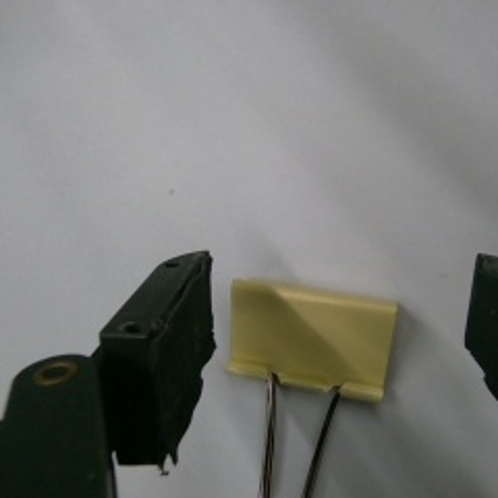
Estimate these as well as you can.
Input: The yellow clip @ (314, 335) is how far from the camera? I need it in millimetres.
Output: 117 mm
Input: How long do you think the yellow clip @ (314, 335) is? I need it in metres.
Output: 0.042 m
